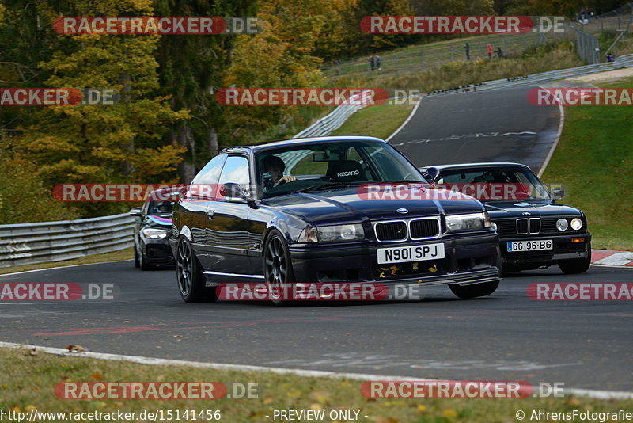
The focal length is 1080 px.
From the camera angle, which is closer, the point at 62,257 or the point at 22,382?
the point at 22,382

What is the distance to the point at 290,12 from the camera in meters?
53.6

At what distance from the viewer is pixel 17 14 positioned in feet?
132

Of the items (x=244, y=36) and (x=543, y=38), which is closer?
(x=244, y=36)

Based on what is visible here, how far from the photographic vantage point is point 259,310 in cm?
1005

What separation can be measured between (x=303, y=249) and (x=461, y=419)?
5027mm

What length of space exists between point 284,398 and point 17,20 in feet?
123

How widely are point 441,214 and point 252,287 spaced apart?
244cm

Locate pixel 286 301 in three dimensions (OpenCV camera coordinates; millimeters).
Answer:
(-281, 851, 10250)

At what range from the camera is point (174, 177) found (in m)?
47.7

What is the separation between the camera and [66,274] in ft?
65.4

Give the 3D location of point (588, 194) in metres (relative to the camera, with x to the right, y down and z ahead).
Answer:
(7.57, -0.47, 30.12)

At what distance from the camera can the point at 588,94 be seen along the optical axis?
49.0 meters

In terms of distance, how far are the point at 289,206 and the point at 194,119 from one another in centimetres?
3564

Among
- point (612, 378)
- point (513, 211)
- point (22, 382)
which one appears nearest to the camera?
point (612, 378)

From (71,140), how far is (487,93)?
93.8ft

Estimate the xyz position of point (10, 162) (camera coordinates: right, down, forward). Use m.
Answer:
(-9.54, -1.52, 33.75)

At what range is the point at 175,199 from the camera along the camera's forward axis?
517 inches

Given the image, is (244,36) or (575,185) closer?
(575,185)

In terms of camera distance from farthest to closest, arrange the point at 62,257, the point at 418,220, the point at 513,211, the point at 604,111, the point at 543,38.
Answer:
the point at 543,38 → the point at 604,111 → the point at 62,257 → the point at 513,211 → the point at 418,220

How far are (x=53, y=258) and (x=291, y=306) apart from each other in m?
18.5

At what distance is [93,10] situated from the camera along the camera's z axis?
1500 inches

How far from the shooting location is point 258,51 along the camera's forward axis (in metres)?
48.6
